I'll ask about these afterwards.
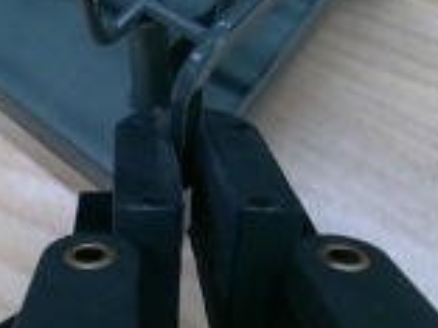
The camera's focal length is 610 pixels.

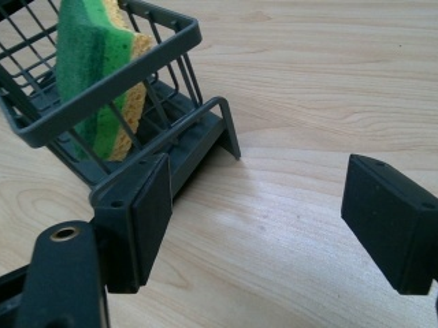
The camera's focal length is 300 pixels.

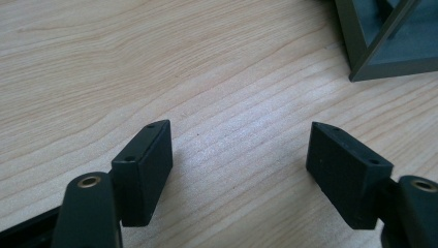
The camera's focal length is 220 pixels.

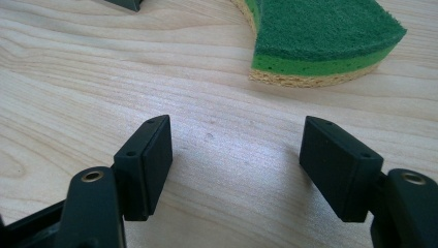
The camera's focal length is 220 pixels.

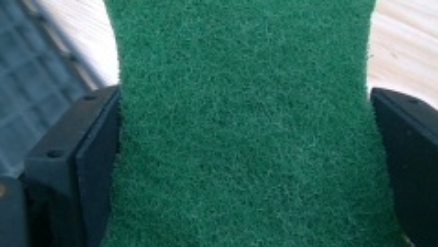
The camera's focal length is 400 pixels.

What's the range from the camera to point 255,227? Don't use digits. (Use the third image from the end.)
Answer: Nine centimetres
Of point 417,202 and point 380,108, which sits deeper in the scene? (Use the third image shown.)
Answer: Point 380,108
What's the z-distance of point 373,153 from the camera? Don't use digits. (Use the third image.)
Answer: Six centimetres
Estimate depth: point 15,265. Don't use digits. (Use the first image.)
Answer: Thirteen centimetres
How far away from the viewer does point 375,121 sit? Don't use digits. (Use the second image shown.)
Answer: Twenty-one centimetres
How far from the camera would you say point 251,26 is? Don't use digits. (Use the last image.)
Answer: Nine centimetres
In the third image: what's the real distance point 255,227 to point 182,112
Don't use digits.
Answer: Seven centimetres
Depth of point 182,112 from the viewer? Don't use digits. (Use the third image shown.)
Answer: Twelve centimetres
